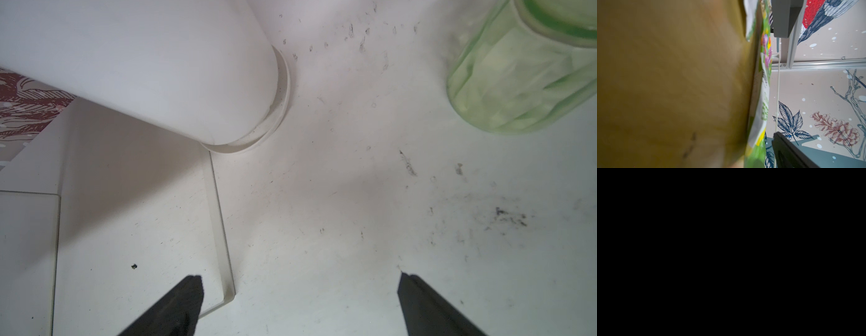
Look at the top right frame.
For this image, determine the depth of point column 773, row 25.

Point column 773, row 25 sits about 24.1 cm away.

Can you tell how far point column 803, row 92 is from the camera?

I'd say 55.2 cm.

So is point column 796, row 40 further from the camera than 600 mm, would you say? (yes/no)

no

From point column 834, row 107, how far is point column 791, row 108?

~18.7 cm

